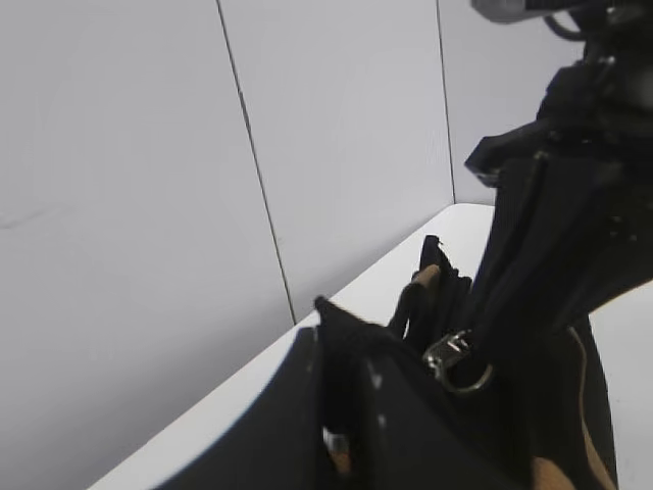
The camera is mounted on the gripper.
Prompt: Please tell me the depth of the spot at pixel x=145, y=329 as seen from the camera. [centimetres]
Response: 51.9 centimetres.

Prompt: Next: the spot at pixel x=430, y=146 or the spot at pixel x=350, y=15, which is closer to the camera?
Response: The spot at pixel x=350, y=15.

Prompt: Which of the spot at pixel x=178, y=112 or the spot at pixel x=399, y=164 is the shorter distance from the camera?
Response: The spot at pixel x=178, y=112.

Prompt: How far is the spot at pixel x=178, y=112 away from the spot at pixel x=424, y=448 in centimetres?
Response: 48.3 centimetres.

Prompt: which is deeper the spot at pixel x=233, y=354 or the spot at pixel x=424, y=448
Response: The spot at pixel x=233, y=354.

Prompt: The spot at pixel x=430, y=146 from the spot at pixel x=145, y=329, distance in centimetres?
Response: 48.9 centimetres.

